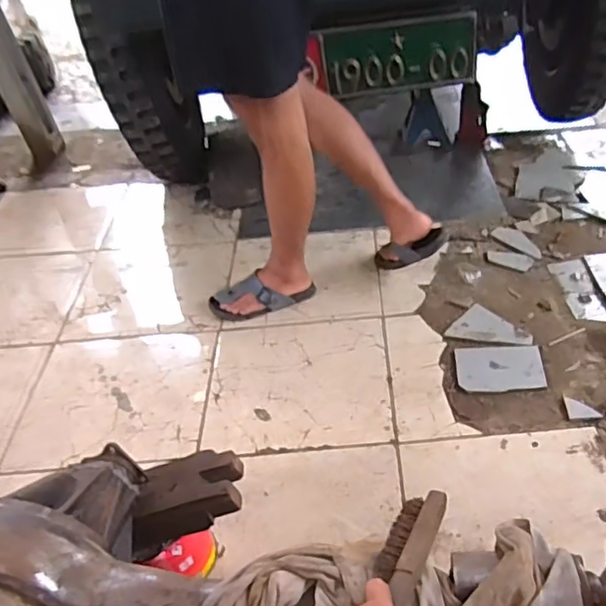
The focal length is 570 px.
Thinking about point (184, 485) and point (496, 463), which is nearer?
point (184, 485)

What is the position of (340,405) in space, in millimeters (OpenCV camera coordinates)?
(83, 221, 1185)

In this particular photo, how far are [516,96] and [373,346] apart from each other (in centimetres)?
114.4

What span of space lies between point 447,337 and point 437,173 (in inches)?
32.91

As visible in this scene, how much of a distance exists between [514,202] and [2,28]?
152.8 cm

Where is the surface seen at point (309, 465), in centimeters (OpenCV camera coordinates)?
(1.4, 31.7, 107.0)

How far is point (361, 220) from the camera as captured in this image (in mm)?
1854

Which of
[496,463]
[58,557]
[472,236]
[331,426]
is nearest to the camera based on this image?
[58,557]

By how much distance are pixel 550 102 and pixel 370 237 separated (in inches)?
31.29

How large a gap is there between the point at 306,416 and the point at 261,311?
34.4 cm

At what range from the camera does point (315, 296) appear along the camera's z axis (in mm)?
1472

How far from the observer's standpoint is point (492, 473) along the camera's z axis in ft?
3.21

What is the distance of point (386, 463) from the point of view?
1.05 meters

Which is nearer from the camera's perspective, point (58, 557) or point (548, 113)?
point (58, 557)

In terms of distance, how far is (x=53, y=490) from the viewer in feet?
2.32

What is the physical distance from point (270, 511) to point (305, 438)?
18.1 cm

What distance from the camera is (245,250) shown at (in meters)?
1.66

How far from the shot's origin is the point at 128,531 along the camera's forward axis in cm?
76.0

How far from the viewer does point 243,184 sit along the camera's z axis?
71.08 inches

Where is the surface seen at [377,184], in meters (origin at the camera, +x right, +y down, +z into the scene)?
(0.175, -0.244, 1.337)

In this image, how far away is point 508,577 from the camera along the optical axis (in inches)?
18.77

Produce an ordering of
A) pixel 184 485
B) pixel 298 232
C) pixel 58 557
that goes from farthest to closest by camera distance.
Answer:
pixel 298 232
pixel 184 485
pixel 58 557

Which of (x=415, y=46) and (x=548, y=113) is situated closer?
(x=415, y=46)
